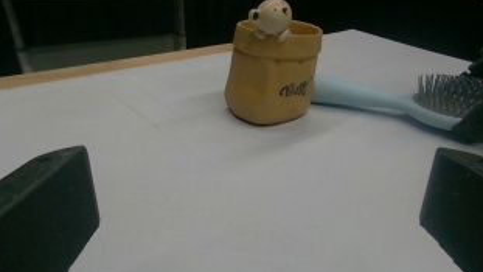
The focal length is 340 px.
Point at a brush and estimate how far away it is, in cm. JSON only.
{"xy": [448, 98], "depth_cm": 32.0}
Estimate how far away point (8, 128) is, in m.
0.273
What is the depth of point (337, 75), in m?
0.441
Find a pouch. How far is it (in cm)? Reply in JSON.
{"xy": [272, 72], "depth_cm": 27.7}
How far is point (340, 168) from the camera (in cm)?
25.8
